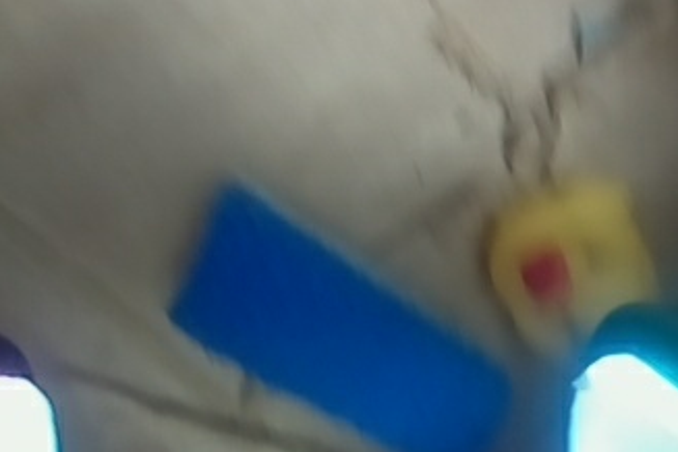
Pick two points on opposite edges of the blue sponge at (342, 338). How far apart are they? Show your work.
Actual size ≈ 2.6 cm
Endpoints: (305, 399), (376, 285)
Apparent size = sqrt((376 - 305)^2 + (399 - 285)^2) = 134 px
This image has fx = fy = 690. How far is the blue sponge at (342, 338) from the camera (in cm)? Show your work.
Depth = focal length * actual size / apparent size = 690 * 2.6 / 134 = 13.4 cm
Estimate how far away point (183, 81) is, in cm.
13.7
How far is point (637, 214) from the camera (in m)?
0.146
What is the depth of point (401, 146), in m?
0.143
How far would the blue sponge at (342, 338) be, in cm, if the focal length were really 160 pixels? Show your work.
Depth = focal length * actual size / apparent size = 160 * 2.6 / 134 = 3.1 cm
